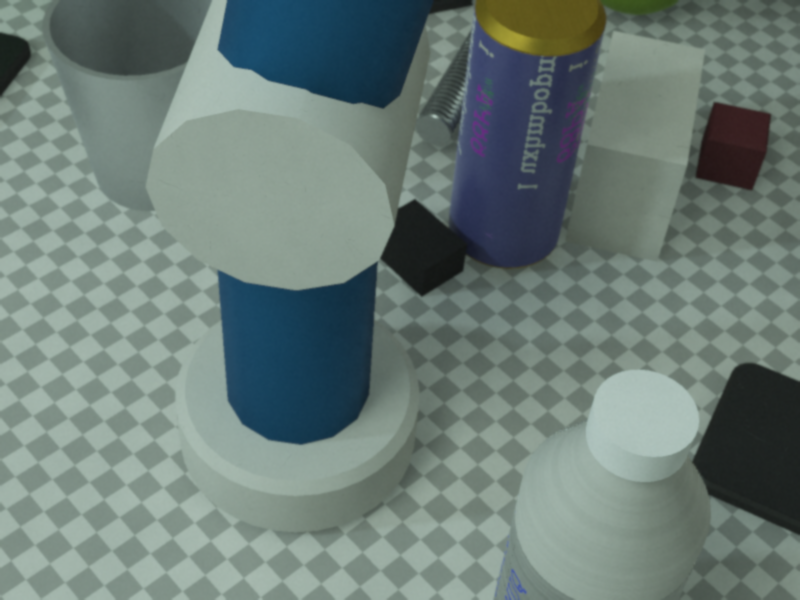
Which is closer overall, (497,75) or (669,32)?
(497,75)

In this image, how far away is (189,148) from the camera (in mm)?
366

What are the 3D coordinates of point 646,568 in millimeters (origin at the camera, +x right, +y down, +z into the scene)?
(73, 79, 383)

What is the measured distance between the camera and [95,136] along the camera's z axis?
57.8 centimetres

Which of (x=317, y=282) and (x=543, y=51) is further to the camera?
(x=543, y=51)

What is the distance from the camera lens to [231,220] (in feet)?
1.269

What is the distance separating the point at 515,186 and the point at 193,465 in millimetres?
181

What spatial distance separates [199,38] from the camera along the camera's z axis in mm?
399

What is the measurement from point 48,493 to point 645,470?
25.9cm

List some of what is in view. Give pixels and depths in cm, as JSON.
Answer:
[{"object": "cube", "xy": [733, 146], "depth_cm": 63.0}, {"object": "can", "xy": [522, 125], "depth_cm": 53.3}]

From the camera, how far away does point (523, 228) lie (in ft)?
1.903

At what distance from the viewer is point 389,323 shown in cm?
58.1

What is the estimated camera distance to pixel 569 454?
387 millimetres

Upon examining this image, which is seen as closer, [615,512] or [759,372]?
[615,512]

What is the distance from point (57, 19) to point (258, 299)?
212 mm

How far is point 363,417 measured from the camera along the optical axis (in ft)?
1.657

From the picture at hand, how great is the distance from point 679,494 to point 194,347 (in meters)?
0.223

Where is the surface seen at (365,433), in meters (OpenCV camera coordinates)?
(-0.013, 0.051, 0.500)
